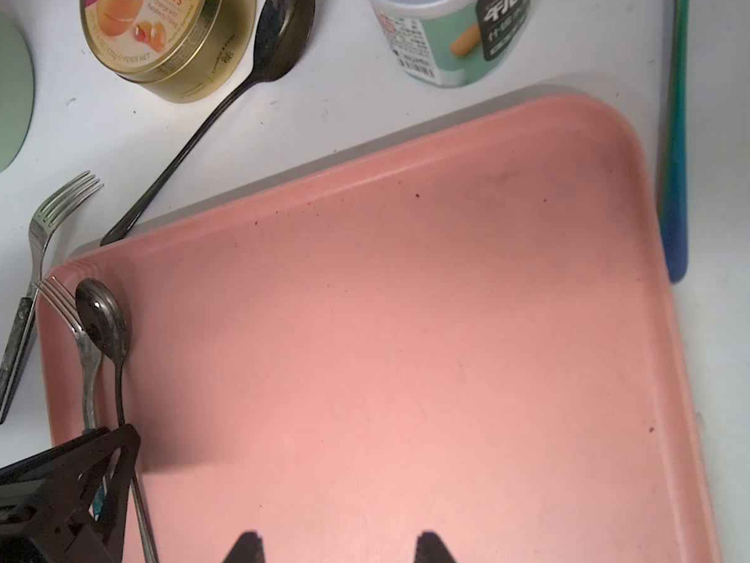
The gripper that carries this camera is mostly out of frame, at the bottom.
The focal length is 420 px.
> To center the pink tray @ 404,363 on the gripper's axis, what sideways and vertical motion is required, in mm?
The in-plane displacement from the gripper axis to the pink tray @ 404,363 amounts to 34 mm right and 32 mm down.
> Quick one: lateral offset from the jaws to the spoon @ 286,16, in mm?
Measured sideways from the fingers, the position of the spoon @ 286,16 is 28 mm left.
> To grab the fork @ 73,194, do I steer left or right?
To grasp the fork @ 73,194, the jaws have to slide left.
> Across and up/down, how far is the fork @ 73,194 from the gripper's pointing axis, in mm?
The in-plane displacement from the gripper axis to the fork @ 73,194 amounts to 194 mm left and 24 mm up.
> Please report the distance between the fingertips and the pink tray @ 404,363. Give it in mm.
The separation between the fingertips and the pink tray @ 404,363 measures 133 mm.
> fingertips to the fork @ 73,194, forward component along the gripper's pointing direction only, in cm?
Along the tool axis, the fork @ 73,194 sits beyond the tool tip by 24.6 cm.
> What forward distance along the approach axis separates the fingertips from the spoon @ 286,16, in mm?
The spoon @ 286,16 lies ahead of the gripper tips, along the gripper axis, by 200 mm.
